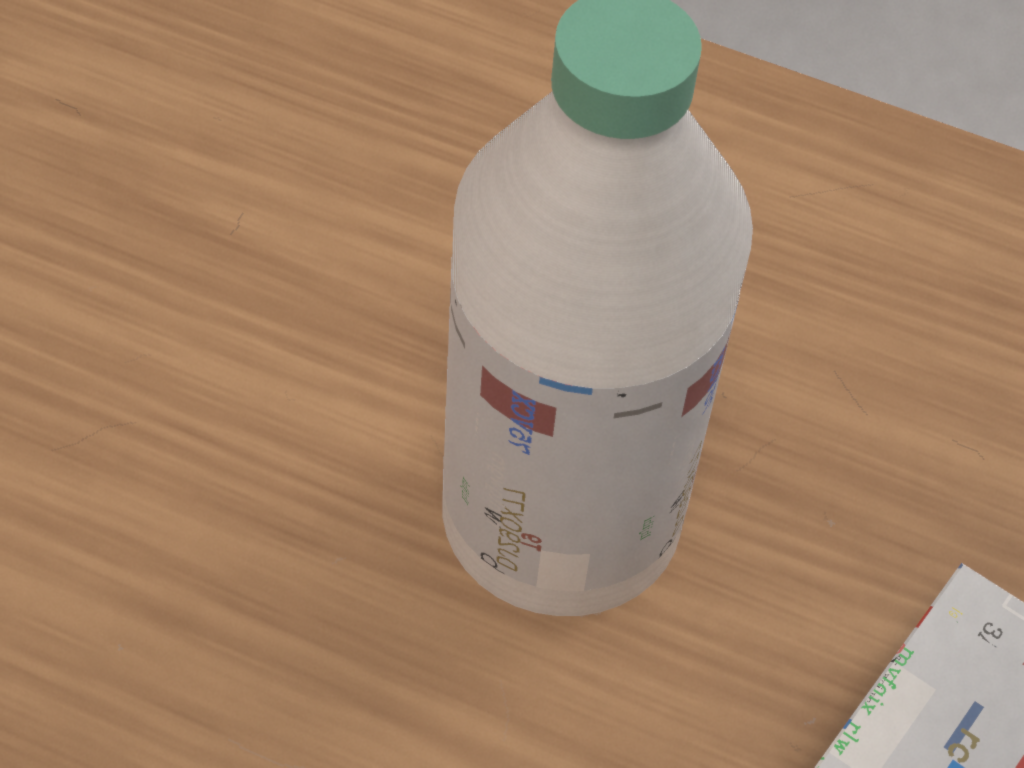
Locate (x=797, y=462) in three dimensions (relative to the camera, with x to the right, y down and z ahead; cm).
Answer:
(8.3, 2.3, 57.4)

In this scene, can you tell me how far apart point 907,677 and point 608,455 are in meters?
0.098

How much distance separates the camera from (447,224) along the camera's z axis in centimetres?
61.6

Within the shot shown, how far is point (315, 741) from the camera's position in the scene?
51.9cm

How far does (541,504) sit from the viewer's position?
1.623ft

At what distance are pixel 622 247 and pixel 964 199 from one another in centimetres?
24.4

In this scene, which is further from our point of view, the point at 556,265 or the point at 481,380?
the point at 481,380

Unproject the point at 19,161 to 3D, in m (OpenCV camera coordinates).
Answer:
(-0.155, -0.070, 0.622)

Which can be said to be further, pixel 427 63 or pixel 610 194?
pixel 427 63

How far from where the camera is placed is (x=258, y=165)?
62.6 cm

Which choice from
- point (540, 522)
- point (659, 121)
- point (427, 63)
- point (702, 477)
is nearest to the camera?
point (659, 121)

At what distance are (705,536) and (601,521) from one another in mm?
68

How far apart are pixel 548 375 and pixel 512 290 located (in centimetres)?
2.5

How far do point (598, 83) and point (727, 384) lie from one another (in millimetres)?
206

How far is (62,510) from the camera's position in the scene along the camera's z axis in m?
0.553

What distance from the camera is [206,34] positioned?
0.656m

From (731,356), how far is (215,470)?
15.7 centimetres

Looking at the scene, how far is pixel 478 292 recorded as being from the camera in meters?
0.443

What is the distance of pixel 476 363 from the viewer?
46.5 cm

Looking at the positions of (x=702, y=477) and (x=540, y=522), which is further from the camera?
(x=702, y=477)

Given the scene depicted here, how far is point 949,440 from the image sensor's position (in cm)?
58.1

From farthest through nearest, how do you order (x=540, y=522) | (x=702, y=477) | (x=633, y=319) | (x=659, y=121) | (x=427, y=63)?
(x=427, y=63), (x=702, y=477), (x=540, y=522), (x=633, y=319), (x=659, y=121)

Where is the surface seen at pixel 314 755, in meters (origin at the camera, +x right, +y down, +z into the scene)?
(-0.052, 0.097, 0.517)
